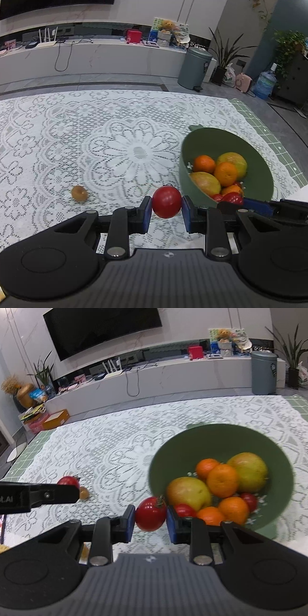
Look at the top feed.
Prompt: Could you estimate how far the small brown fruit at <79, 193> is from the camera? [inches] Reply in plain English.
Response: The z-distance from the camera to the small brown fruit at <79, 193> is 10.6 in.

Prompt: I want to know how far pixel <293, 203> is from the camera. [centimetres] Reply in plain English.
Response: From the viewpoint of this photo, pixel <293, 203> is 16.2 cm away.

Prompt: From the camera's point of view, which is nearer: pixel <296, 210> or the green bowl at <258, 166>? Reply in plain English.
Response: Between pixel <296, 210> and the green bowl at <258, 166>, the one that comes first in depth is pixel <296, 210>.

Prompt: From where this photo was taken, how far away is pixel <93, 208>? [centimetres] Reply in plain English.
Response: The depth of pixel <93, 208> is 27.7 cm.

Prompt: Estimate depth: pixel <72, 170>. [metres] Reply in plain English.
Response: Along the camera's viewing axis, pixel <72, 170> is 0.320 m out.

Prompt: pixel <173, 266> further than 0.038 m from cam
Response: yes

